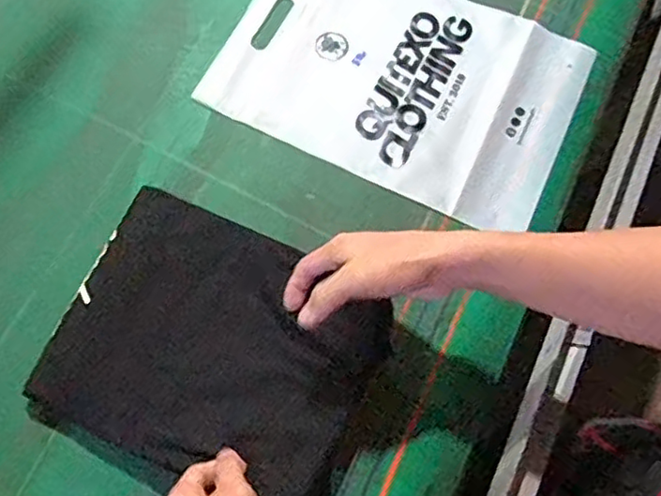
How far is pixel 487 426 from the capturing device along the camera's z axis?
0.575 meters

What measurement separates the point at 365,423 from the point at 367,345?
0.067m

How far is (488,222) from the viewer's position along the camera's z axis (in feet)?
2.088

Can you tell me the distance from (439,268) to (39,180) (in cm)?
42.1

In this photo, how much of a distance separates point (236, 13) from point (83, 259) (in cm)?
32.3

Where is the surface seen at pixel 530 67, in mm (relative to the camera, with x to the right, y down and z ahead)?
(214, -194, 681)

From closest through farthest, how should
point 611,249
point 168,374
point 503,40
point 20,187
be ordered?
1. point 611,249
2. point 168,374
3. point 20,187
4. point 503,40

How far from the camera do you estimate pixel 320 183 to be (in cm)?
63.4

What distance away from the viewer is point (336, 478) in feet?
1.796

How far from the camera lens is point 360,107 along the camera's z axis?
0.663m

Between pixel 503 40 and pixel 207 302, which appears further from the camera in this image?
pixel 503 40

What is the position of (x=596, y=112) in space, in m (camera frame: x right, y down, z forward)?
(0.286, -0.146, 0.687)

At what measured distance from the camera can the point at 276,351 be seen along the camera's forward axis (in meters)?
0.554

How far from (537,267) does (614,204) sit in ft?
0.923

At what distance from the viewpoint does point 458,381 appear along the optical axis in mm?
580

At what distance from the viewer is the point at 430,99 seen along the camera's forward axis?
2.183 ft

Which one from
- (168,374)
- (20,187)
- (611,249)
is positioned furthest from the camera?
(20,187)

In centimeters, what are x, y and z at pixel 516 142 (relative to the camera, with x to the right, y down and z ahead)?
(19.1, -11.0, 65.5)

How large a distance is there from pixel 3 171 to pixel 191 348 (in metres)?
0.282

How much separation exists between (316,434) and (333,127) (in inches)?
12.08

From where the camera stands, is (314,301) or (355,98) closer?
(314,301)

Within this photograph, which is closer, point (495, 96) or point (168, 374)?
point (168, 374)

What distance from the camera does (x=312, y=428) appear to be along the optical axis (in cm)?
54.9
